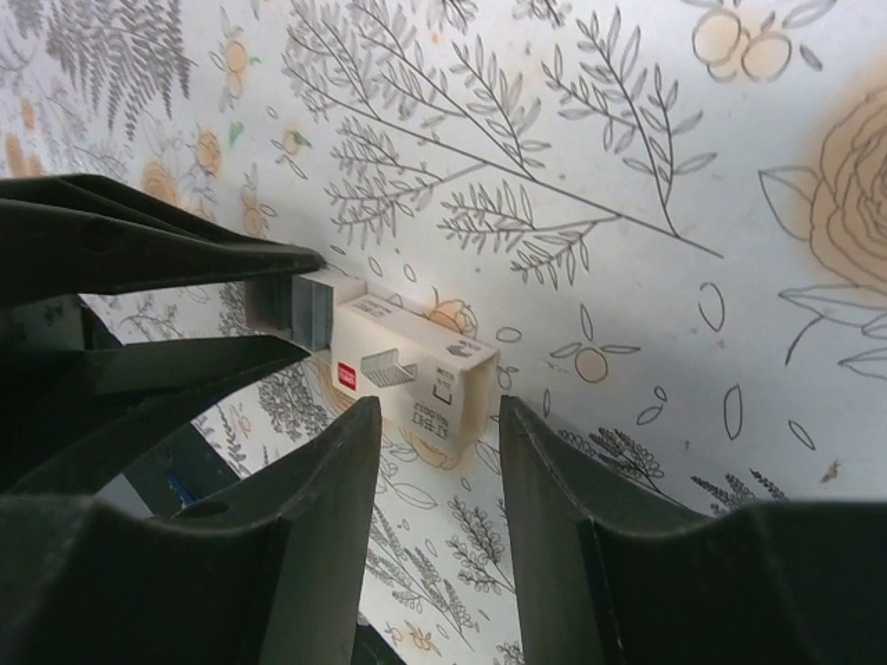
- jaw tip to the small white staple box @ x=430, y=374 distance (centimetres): 1.1
